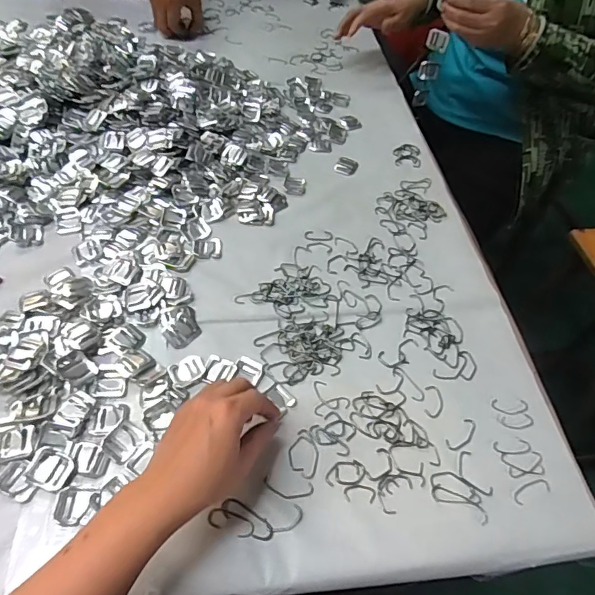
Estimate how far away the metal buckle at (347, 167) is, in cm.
70.2
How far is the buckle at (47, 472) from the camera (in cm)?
40.4
